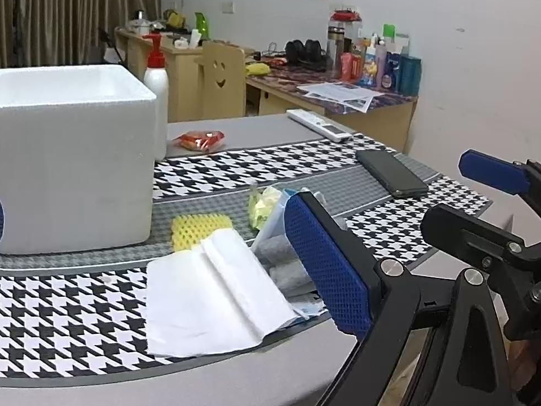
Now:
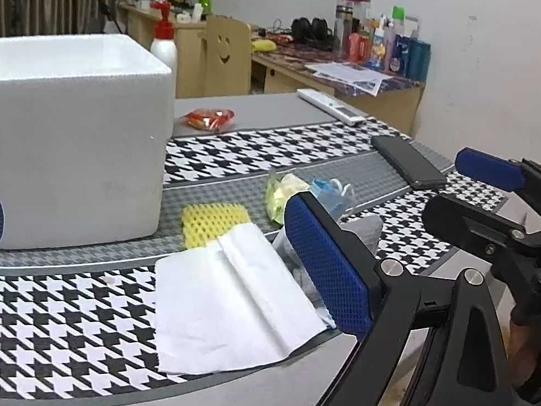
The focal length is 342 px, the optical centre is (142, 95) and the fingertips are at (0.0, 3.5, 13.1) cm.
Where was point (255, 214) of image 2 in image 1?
[239, 223]
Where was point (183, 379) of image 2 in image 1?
[169, 361]
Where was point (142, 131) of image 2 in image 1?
[131, 150]
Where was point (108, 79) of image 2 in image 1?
[102, 105]
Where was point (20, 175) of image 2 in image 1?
[24, 189]
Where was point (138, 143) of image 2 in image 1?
[128, 161]
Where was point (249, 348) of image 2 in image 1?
[228, 335]
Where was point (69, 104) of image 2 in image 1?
[68, 127]
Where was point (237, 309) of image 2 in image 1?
[218, 302]
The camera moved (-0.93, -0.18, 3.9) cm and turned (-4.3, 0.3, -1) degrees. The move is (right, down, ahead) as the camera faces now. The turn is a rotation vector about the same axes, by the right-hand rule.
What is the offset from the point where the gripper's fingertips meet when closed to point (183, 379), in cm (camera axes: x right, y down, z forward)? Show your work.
In image 1: (169, 361)
Lens distortion: too large to triangulate
Depth by eye ~ 13.7 cm
Right of the camera ~ 2.2 cm
Down from the camera ~ 15.5 cm
From the fingertips = (right, down, depth) - fingertips = (2.2, 15.5, 13.7) - (0.0, 3.5, 13.1) = (2.2, 12.0, 0.6) cm
Between the fingers? no
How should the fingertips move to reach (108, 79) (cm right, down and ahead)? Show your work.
In image 1: (102, 105)
Lens distortion: small
Without the rotation = (102, 105) rotated by (4.3, -0.3, 1) degrees = (100, 79)
Shift in x = 100 - 108 = -8 px, too small to triangulate
Depth by eye ~ 20.6 cm
Right of the camera = (x - centre x) * depth / focal length = (108 - 142) * 20.6 / 342 = -2.0 cm
Down from the camera = (y - centre y) * depth / focal length = (79 - 95) * 20.6 / 342 = -1.0 cm
From the fingertips = (right, down, depth) - fingertips = (-2.0, -1.0, 20.6) - (0.0, 3.5, 13.1) = (-2.0, -4.5, 7.5) cm
Between the fingers? no
